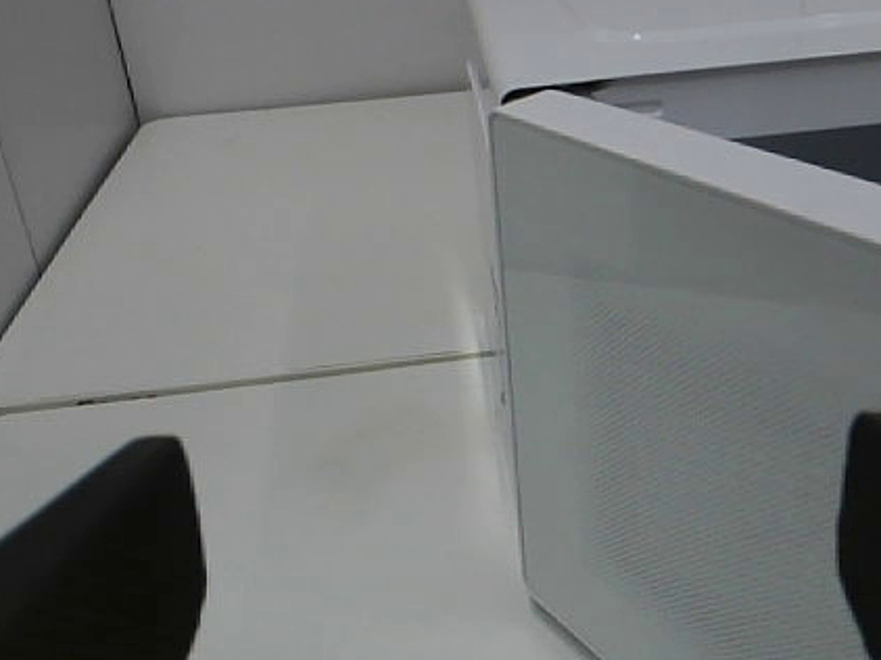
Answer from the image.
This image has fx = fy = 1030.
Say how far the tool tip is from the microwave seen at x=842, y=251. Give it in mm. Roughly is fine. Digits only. 184
